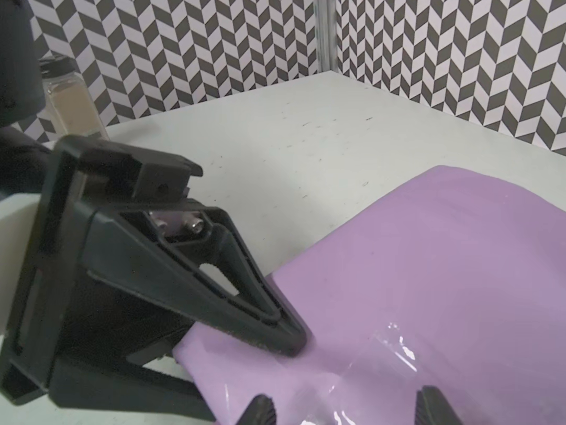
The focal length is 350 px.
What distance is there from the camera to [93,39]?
0.574m

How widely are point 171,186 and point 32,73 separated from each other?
0.240ft

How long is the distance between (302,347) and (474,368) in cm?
6.3

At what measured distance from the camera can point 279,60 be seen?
726 mm

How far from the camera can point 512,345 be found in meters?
0.124

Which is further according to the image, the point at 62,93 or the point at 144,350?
the point at 62,93

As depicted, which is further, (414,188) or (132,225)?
(414,188)

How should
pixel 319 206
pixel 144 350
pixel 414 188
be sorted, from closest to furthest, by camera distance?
1. pixel 144 350
2. pixel 414 188
3. pixel 319 206

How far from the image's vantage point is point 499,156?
15.95 inches

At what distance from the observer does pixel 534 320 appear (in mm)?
129

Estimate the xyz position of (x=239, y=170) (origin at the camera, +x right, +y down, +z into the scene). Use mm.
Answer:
(-48, -47, 436)

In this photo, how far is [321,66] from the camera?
2.538ft

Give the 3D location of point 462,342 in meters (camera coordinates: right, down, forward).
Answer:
(0.069, 0.047, 0.127)

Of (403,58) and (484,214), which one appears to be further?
(403,58)

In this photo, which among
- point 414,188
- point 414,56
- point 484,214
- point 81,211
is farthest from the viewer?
point 414,56

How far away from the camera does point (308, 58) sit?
2.479 feet

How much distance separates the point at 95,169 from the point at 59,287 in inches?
1.56

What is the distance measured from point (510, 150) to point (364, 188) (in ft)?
0.680

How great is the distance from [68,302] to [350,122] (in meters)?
0.469

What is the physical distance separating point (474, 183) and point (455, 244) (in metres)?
0.056

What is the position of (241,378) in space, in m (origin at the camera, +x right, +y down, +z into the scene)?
(-0.014, 0.056, 0.128)

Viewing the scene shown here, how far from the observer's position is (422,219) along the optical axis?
0.179 meters

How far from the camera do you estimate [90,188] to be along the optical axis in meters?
0.133
